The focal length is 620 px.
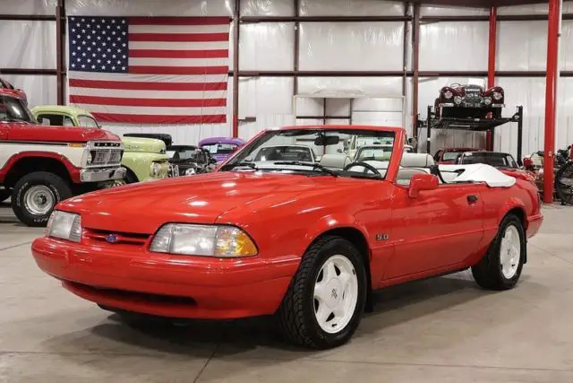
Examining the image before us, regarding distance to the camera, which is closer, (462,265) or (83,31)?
(462,265)

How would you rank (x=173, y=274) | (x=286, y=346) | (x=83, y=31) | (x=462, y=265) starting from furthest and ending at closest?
(x=83, y=31), (x=462, y=265), (x=286, y=346), (x=173, y=274)

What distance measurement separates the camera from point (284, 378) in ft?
9.69

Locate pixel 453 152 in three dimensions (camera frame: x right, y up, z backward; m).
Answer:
(4.28, 1.01, -15.81)

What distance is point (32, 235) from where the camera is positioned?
330 inches

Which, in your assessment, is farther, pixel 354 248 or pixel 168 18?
pixel 168 18

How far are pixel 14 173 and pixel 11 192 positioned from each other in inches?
15.5

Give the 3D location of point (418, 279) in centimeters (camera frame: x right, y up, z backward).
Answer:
(89, -59, -415)

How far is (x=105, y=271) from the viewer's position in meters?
3.06

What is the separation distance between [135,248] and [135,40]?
678 inches

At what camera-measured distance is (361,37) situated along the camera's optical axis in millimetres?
19266

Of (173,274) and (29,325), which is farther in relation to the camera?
(29,325)

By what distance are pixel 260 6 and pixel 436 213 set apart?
1653cm

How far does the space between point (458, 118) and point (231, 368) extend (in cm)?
1509

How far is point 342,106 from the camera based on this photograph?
19.9 m

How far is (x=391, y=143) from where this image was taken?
4117 millimetres

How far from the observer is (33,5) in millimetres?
19297

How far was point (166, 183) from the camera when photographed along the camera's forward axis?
377 centimetres

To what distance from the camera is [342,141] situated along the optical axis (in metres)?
4.54

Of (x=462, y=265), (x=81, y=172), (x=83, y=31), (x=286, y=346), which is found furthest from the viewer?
(x=83, y=31)

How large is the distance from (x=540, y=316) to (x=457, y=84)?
15075 mm

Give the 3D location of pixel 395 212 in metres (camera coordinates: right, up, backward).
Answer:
(0.66, -0.13, -3.77)

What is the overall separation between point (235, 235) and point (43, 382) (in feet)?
3.72
